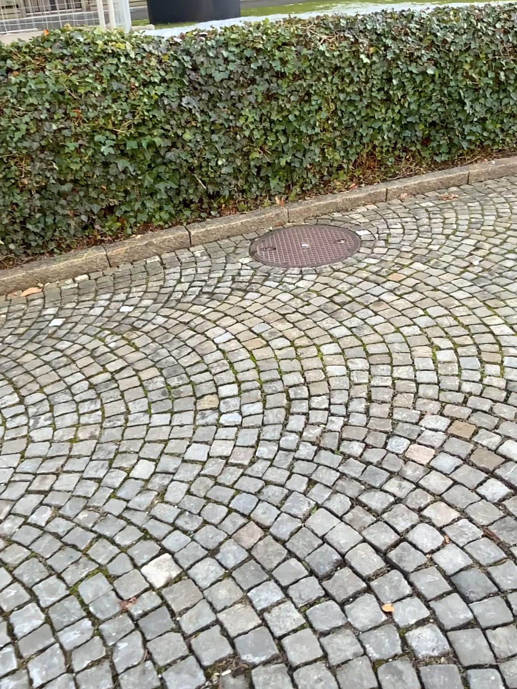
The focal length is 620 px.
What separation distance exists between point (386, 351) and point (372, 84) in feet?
8.57

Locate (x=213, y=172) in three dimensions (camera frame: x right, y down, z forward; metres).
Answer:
(-0.32, -1.23, 4.42)

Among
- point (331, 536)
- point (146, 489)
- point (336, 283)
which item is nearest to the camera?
point (331, 536)

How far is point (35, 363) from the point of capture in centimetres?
324

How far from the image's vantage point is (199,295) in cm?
368

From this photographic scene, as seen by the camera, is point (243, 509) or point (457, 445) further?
point (457, 445)

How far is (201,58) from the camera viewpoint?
419 centimetres

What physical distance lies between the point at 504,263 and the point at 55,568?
2910mm

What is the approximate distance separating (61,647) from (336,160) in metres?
3.93

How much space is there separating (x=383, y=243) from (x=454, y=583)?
8.56 feet

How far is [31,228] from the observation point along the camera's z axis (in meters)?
4.15

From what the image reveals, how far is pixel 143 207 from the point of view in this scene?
171 inches

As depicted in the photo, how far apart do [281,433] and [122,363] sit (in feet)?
3.36

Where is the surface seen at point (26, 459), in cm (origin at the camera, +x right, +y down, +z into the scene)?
(-95, 47, 256)

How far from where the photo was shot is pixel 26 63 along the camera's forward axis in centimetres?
395

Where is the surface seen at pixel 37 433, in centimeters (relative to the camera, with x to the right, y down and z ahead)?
(-96, 39, 270)

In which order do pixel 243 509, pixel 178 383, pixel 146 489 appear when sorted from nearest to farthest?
pixel 243 509 < pixel 146 489 < pixel 178 383

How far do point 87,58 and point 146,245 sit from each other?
4.17ft

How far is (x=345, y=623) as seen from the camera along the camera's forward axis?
5.79 ft

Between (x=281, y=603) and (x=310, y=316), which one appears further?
(x=310, y=316)

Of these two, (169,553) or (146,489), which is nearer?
(169,553)

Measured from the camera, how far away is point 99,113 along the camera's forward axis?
4.02m

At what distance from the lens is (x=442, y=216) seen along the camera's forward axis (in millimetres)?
4333
